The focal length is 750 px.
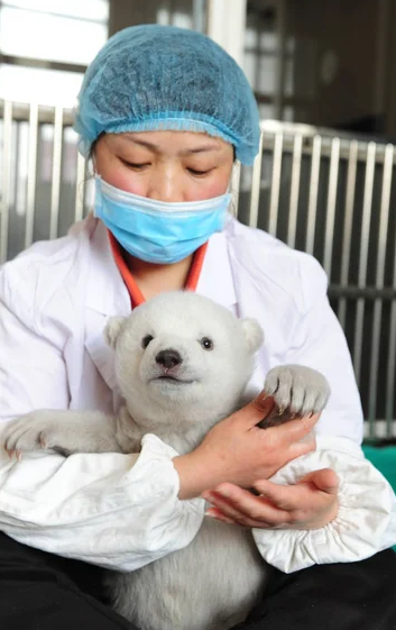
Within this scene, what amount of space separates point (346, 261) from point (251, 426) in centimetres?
128

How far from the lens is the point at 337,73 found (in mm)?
3752

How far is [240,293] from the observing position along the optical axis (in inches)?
43.5

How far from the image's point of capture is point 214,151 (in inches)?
39.9

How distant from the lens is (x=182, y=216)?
3.27 feet

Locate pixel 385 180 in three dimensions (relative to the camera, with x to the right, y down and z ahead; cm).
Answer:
(52, -38, 208)

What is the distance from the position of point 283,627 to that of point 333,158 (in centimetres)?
145

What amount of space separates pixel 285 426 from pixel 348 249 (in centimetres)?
130

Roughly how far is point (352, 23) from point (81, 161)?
2.41m

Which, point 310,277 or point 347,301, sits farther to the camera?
point 347,301

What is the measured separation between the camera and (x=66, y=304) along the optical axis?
1039 mm

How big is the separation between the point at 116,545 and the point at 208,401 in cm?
19

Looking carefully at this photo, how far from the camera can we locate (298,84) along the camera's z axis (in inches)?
149

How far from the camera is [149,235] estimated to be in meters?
1.01

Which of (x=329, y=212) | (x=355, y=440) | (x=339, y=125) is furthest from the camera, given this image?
(x=339, y=125)

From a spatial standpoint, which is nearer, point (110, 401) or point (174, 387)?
point (174, 387)

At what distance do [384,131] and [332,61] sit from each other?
579 mm

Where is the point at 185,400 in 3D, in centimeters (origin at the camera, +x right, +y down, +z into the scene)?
(-1, 9, 83)

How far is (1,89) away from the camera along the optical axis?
1.71 meters

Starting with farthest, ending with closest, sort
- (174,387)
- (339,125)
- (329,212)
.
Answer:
1. (339,125)
2. (329,212)
3. (174,387)

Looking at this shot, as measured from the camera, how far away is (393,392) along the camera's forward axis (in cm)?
224

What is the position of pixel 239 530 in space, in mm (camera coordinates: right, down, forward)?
(50, 262, 907)

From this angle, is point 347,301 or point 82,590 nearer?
point 82,590
